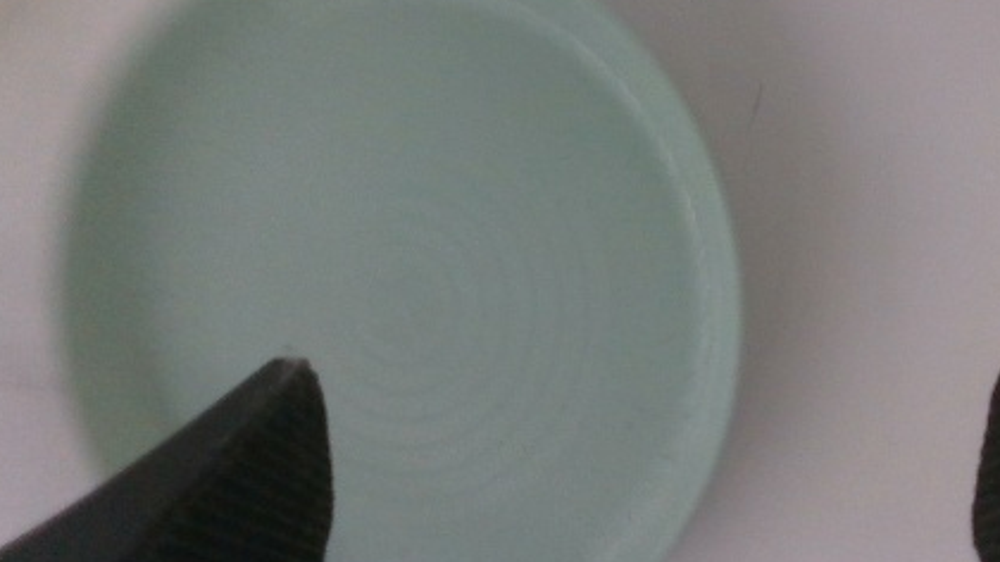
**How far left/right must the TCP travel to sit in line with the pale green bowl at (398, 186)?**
About 55mm to the left, I think.

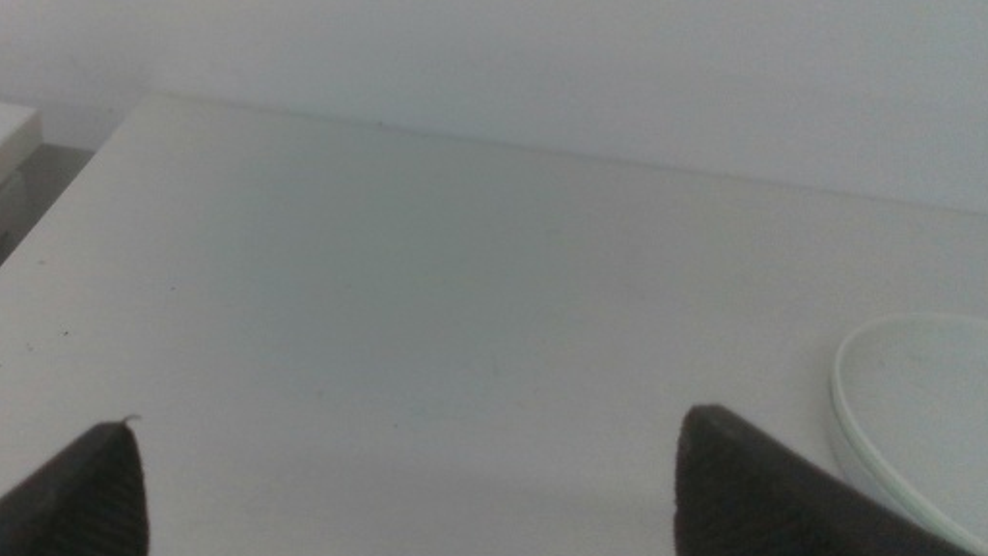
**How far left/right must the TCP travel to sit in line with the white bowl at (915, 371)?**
About 263mm to the right, I think.

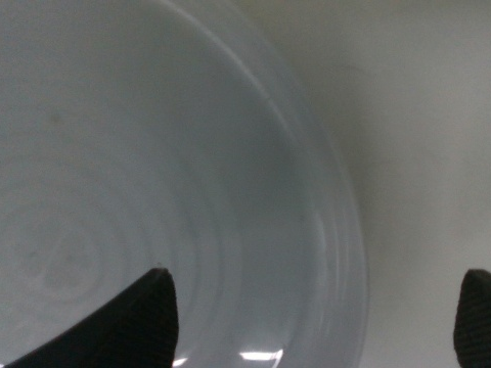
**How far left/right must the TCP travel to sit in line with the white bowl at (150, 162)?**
About 46mm to the left, I think.

